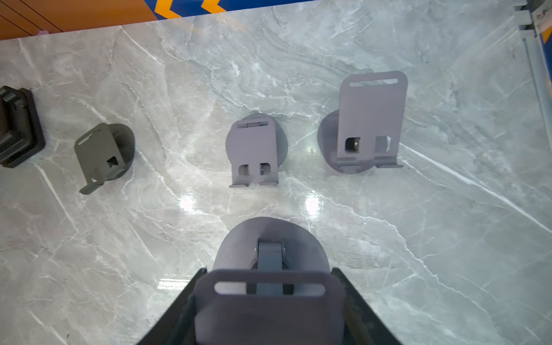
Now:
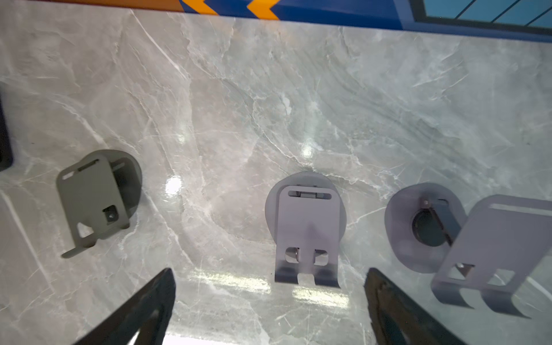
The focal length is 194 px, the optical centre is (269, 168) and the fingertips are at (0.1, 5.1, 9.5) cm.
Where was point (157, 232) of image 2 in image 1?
[148, 176]
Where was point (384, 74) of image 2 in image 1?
[307, 33]
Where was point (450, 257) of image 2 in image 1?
[340, 135]
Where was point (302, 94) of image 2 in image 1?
[246, 59]
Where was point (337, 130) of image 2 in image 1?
[275, 80]
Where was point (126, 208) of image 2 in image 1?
[125, 161]
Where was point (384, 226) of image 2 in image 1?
[318, 144]
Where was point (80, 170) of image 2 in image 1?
[90, 136]
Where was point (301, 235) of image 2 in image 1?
[248, 155]
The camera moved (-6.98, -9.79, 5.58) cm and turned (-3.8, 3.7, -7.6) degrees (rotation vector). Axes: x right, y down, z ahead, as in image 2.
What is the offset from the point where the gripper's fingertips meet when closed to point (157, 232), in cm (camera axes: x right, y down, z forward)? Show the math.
In image 1: (148, 176)
Lens distortion: small
Without the rotation = (148, 176) rotated by (3.8, -3.7, 7.6) degrees = (130, 146)
Disparity in y = 146 - 232 = -86 px
Pixels from centre = 146 - 168 = -22 px
Depth = (focal length * move down - pixels from centre * move ahead) / disparity = (194 * (-9.79) - (-22) * 5.58) / (-86) = (-1899.26 - (-122.76)) / (-86) = -1776.5 / (-86) = 20.7 cm
Right of the camera ≈ -12.0 cm
Down from the camera ≈ 6.4 cm
From the fingertips = (right, down, depth) - fingertips = (-12.0, 6.4, 20.7) - (0.1, 5.1, 9.5) = (-12.1, 1.3, 11.2) cm
Between the fingers? no
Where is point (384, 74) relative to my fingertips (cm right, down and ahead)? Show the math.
In image 1: (307, 33)
Lens distortion: small
Without the rotation = (307, 33) rotated by (3.8, -3.7, 7.6) degrees = (315, 21)
Disparity in x = 315 - 384 = -69 px
Pixels from centre = 315 - 269 = 46 px
Depth = (focal length * move right - pixels from centre * move ahead) / disparity = (194 * (-6.98) - 46 * 5.58) / (-69) = (-1354.12 - 256.68) / (-69) = -1610.8 / (-69) = 23.3 cm
Right of the camera ≈ 13.8 cm
Down from the camera ≈ -10.5 cm
From the fingertips = (right, down, depth) - fingertips = (13.8, -10.5, 23.3) - (0.1, 5.1, 9.5) = (13.7, -15.6, 13.8) cm
Between the fingers? no
